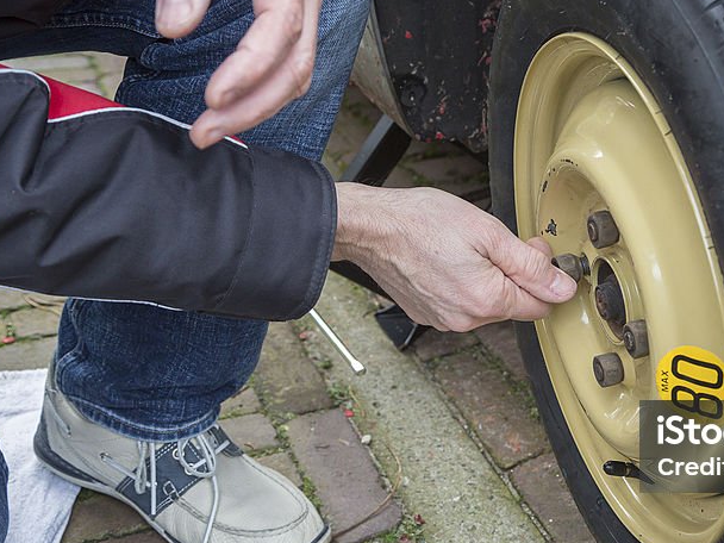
Need depth of the yellow wheel rim at (x=646, y=263) from the camera.
(A) 5.17 meters
(B) 0.56 meters
(C) 2.46 meters
(D) 1.17 meters
(D) 1.17 meters
What is the distance between the camera and the point at (x=344, y=462)?
(A) 1.53 meters
(B) 0.73 meters
(A) 1.53 meters
what is distance between the yellow wheel rim at (x=646, y=263) and the jacket cuff at (x=284, y=239)
(A) 0.10 meters
(B) 0.16 meters
(C) 0.25 meters
(D) 0.06 meters
(C) 0.25 meters
How far away does the beige sneaker at (x=187, y=491) sit from the point where this was shot?
(A) 2.67 meters
(B) 9.20 meters
(C) 1.44 meters
(D) 4.95 meters
(C) 1.44 meters
Find the depth of the jacket cuff at (x=284, y=239).
(A) 1.14 meters
(B) 0.50 meters
(C) 0.76 meters
(A) 1.14 meters
